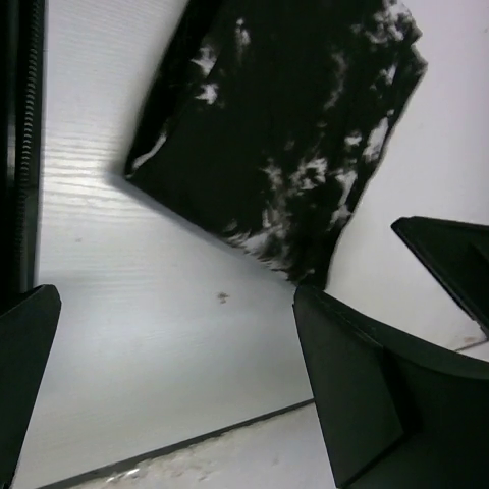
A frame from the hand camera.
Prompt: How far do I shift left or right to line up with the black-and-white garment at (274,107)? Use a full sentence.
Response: The TCP must translate sideways to align with the black-and-white garment at (274,107), by 6.8 cm right.

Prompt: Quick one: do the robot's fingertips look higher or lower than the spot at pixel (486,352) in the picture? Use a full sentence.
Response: The robot's fingertips are higher in the picture.

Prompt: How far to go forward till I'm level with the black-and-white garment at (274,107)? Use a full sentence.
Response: The black-and-white garment at (274,107) lies ahead of the gripper tips, along the gripper axis, by 18.4 cm.

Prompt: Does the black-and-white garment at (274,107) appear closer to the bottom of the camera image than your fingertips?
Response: No.

